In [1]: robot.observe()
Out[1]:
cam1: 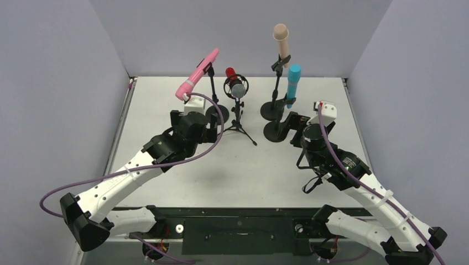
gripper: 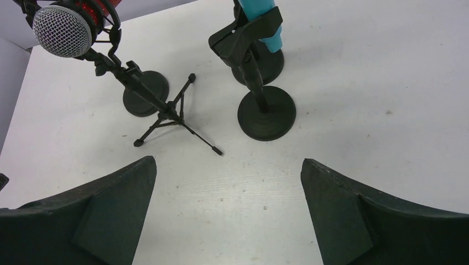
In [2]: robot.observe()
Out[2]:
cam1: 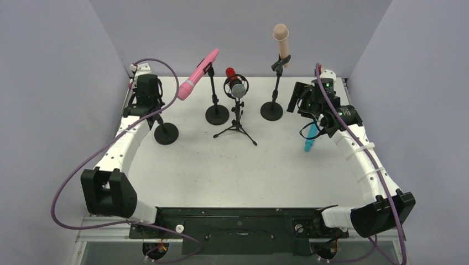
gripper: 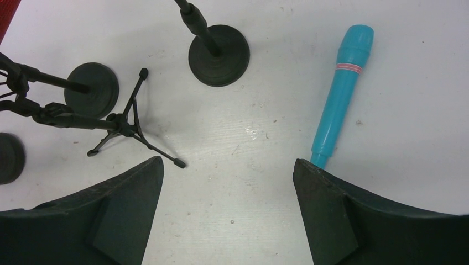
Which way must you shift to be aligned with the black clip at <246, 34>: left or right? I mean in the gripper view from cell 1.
Right.
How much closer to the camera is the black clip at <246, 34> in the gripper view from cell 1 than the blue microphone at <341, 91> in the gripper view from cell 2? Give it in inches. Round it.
4 inches.
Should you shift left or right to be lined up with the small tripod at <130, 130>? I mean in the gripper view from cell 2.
Left.
